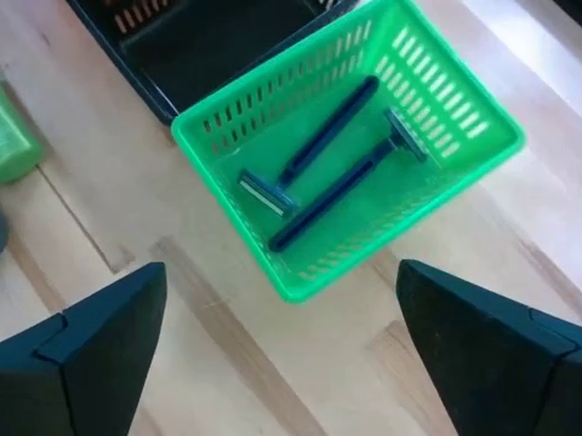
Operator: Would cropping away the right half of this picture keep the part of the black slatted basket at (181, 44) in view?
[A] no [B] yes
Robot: [B] yes
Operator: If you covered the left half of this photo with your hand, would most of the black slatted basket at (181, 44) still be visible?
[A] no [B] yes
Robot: [A] no
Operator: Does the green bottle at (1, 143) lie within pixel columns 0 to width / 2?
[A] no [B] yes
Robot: [B] yes
